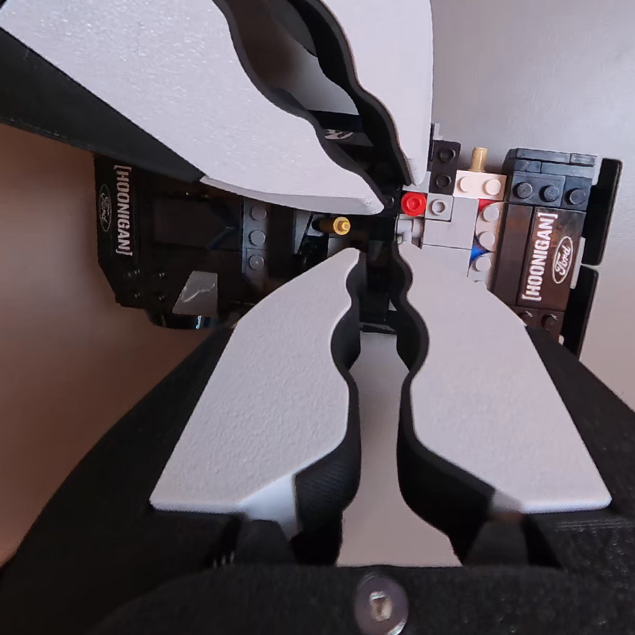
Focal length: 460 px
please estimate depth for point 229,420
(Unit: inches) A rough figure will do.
about 3 in

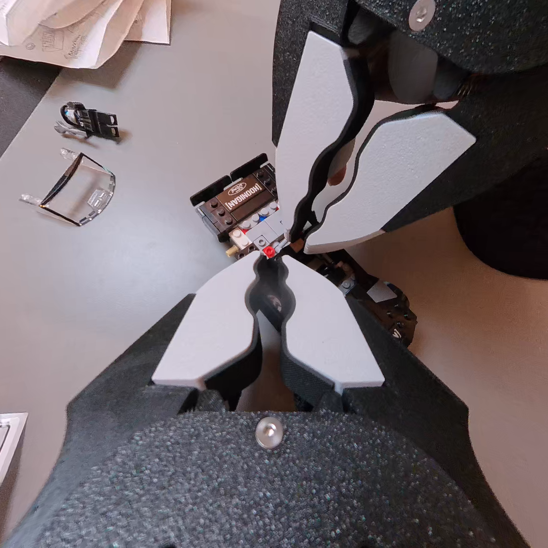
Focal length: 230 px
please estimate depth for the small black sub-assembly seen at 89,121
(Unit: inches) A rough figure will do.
about 7 in

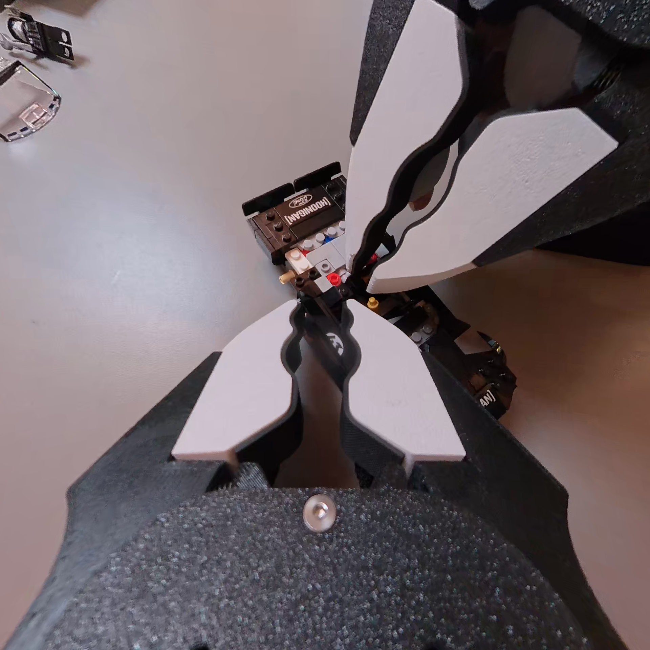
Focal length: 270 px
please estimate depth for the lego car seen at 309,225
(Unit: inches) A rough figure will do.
about 6 in

